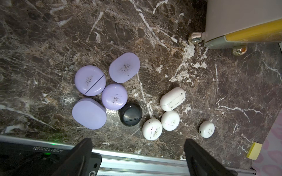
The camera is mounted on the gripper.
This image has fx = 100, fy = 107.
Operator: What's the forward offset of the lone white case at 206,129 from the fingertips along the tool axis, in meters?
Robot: 0.143
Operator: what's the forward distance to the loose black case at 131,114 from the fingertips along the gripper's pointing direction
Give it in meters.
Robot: 0.093
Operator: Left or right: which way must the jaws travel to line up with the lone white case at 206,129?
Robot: right
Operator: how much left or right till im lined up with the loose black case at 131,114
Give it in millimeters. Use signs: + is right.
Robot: -14
